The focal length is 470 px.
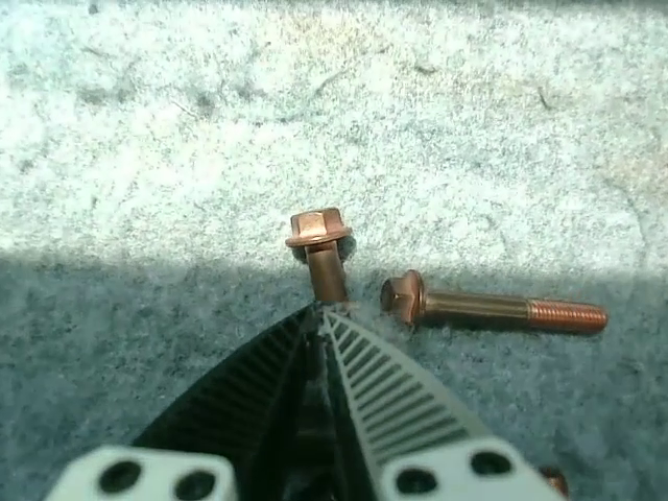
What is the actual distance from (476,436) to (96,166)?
0.131 metres

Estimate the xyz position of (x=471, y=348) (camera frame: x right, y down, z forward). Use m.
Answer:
(0.046, 0.033, 0.157)

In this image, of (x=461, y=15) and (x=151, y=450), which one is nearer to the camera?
(x=151, y=450)

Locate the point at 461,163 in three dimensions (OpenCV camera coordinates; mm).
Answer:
(42, -29, 156)

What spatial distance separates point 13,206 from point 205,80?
70 mm

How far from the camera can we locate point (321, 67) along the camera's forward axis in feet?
0.499

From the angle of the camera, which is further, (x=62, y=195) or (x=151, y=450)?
(x=62, y=195)

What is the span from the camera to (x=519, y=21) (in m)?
0.158

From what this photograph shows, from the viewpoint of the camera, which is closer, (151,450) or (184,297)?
(151,450)

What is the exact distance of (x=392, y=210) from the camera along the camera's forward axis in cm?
15.5

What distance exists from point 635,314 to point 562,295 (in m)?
0.027

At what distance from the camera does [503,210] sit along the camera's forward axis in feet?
0.518

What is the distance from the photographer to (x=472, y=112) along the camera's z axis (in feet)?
0.514

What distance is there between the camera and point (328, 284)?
14.2cm

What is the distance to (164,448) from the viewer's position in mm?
81

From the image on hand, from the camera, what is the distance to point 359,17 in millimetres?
153

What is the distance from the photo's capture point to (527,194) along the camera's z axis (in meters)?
0.159

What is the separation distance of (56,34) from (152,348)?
0.101 metres

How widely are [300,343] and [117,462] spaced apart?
5.0 centimetres

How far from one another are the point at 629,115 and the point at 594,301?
6.5 cm

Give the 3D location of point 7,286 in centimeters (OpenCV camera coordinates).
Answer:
(-10.0, 1.1, 14.4)
